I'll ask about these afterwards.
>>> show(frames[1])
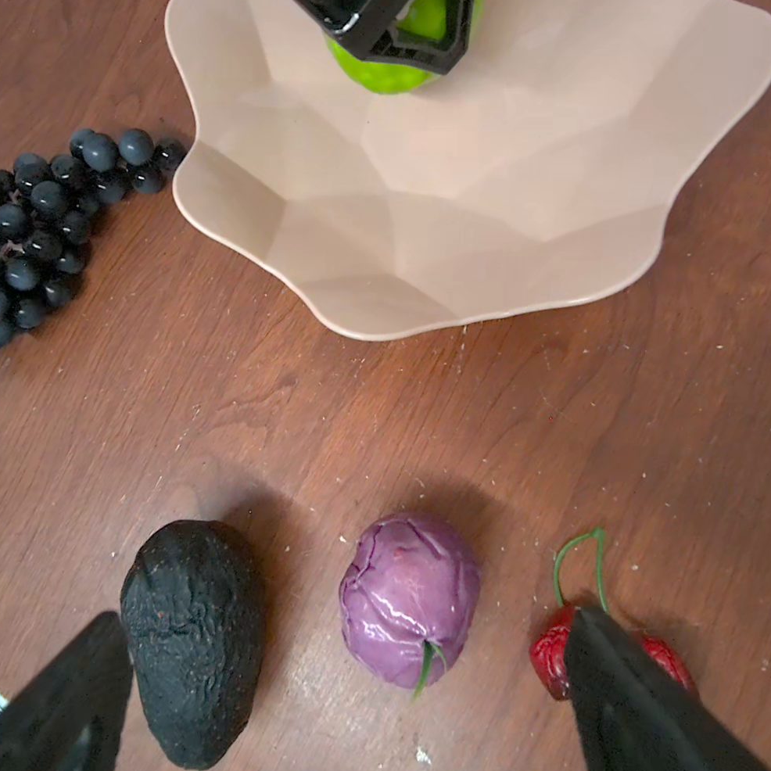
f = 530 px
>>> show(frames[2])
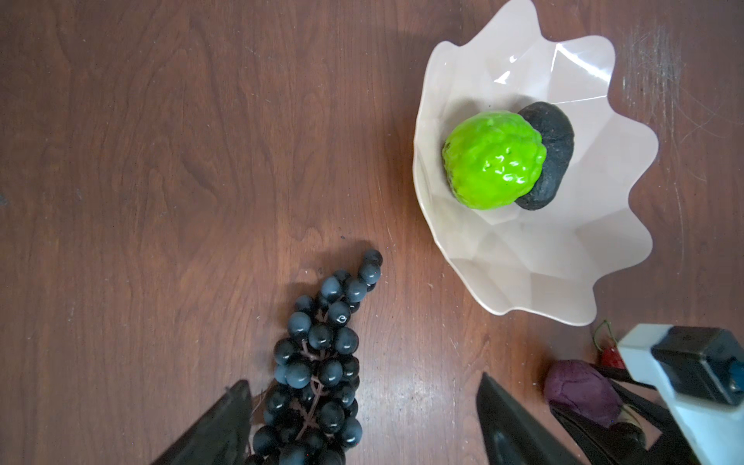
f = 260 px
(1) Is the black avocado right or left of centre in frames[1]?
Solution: left
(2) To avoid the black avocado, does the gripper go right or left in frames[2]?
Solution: left
